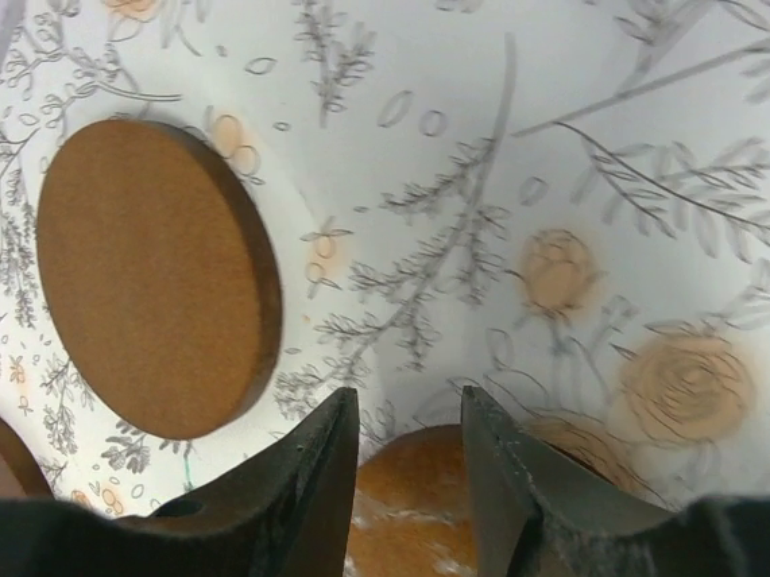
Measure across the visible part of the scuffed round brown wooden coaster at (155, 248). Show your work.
Actual size ≈ 10.5 cm
Edge pixels: (98, 123), (218, 425)
Size in the image = √((218 - 98)² + (425 - 123)²) = 325 px
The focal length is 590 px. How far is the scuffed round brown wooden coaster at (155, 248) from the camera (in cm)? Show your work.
Depth = focal length × actual size / size in the image = 590 × 10.5 / 325 = 19.1 cm
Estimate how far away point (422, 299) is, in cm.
15.9
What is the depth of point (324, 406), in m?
0.128
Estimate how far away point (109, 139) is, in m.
0.184
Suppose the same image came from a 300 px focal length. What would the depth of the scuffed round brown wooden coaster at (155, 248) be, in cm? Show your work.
Depth = focal length × actual size / size in the image = 300 × 10.5 / 325 = 9.7 cm
